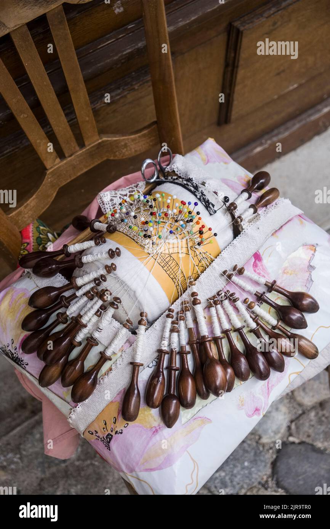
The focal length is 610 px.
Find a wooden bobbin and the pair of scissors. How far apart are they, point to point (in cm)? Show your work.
Wooden bobbin: at (134, 386), depth ~ 62.7 cm
Pair of scissors: at (155, 167), depth ~ 71.5 cm
Difference in the image plane ~ 24.1 cm
Depth difference = 71.5 - 62.7 = 8.8 cm
Straight-line distance = sqrt(difference in the image plane**2 + depth difference**2) = sqrt(24.1**2 + 8.8**2) = 25.7 cm
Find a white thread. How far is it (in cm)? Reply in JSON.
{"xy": [139, 343], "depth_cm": 63.3}
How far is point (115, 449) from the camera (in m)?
0.637
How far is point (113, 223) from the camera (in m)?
0.670
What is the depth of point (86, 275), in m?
0.645
